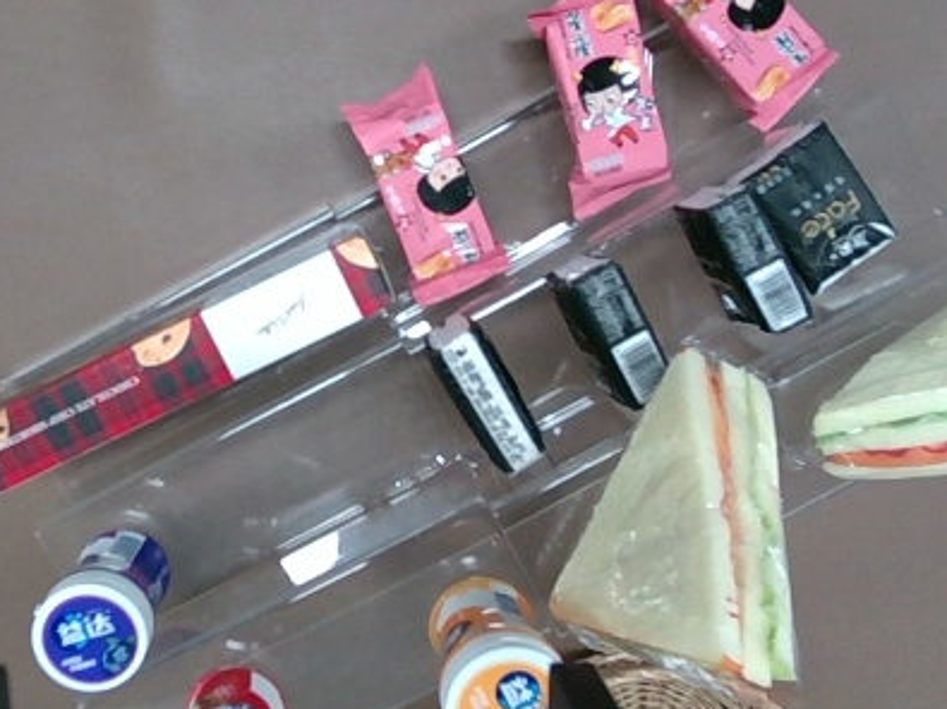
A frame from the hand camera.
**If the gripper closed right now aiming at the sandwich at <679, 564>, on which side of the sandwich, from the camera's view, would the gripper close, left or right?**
Left

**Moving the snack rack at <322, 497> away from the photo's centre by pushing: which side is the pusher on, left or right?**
Right

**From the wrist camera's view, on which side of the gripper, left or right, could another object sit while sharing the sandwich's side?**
Right

